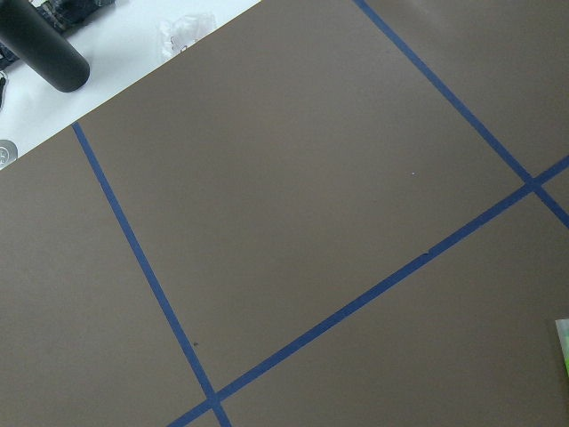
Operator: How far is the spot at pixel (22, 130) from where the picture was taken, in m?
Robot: 0.699 meters
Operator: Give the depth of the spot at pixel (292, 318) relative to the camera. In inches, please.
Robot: 17.3 inches
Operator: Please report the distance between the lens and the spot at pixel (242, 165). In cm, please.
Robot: 50.0 centimeters
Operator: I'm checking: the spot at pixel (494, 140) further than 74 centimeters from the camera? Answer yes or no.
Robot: No
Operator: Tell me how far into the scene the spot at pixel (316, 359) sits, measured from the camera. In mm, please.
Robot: 425 millimeters
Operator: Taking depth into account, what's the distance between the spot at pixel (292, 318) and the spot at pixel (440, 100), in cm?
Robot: 30.3 centimeters
